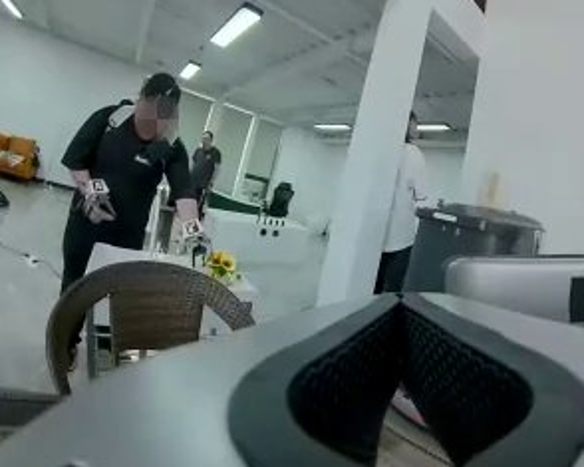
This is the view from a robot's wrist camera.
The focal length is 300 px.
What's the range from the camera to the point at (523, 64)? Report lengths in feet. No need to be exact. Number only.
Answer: 5
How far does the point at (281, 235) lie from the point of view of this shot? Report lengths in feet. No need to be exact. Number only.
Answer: 14
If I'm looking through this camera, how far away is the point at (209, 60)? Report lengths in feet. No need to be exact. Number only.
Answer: 14
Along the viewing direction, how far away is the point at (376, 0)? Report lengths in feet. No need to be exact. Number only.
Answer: 6
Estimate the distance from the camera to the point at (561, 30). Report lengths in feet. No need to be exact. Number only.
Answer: 4
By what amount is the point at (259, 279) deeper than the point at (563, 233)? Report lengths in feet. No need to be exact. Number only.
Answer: 10
